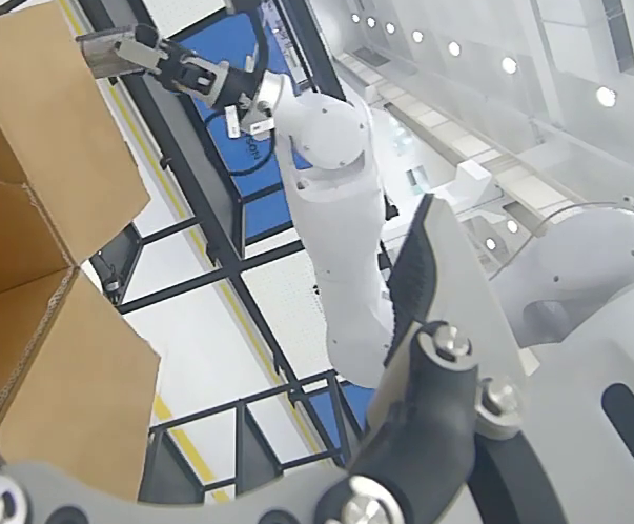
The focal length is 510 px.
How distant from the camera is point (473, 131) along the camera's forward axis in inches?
270.39

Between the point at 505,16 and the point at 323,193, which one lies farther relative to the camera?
the point at 505,16

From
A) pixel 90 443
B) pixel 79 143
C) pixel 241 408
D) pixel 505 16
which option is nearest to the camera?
pixel 90 443

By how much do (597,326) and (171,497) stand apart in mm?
1693

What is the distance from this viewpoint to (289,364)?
12.203 feet

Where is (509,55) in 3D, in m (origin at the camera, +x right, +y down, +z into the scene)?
(2.173, -2.336, 6.085)

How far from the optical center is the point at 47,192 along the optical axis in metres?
0.388

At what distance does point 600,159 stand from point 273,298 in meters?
4.098

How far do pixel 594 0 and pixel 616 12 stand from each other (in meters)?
0.211

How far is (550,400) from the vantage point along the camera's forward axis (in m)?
0.449

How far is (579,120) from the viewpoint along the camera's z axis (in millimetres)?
5864

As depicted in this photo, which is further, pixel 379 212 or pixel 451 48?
pixel 451 48

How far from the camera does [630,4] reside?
4.828 meters

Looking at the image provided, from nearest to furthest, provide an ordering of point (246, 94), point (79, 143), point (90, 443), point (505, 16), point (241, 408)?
point (90, 443), point (79, 143), point (246, 94), point (241, 408), point (505, 16)

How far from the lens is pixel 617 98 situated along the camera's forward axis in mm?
5418

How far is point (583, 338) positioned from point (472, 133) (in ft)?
22.477

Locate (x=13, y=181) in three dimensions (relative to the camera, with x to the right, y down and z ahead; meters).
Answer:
(-0.244, -0.061, 0.365)

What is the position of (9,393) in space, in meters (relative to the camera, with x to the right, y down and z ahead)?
(-0.187, 0.086, 0.291)

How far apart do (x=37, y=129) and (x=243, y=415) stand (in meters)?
1.548

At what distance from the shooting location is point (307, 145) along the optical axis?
548 millimetres

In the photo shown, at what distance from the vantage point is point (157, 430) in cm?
188.1

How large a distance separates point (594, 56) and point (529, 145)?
131.0cm

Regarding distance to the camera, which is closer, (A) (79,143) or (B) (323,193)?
(A) (79,143)
